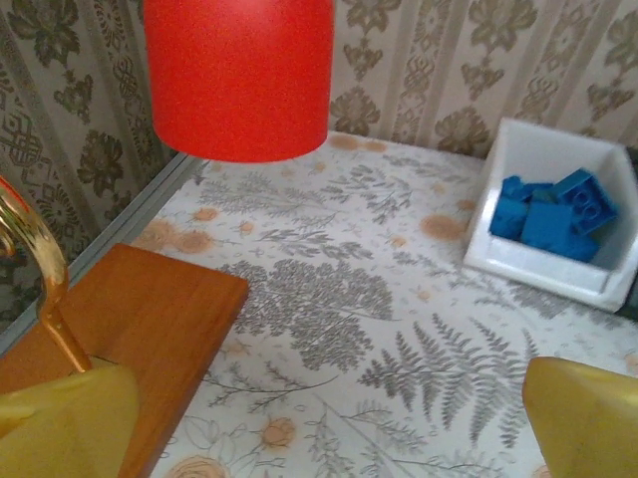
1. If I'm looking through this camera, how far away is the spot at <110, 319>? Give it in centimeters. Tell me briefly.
It's 27.1 cm away.
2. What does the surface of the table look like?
It is a white surface printed with grey ferns and leaves and pale orange flowers.
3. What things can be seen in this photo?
There is a red rounded object like a cup, a white bin holding blue toy bricks, a brown board, a curved gold-coloured object and two yellow gripper fingers.
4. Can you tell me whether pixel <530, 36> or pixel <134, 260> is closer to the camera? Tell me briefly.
Pixel <134, 260> is closer.
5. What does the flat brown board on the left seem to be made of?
Wood
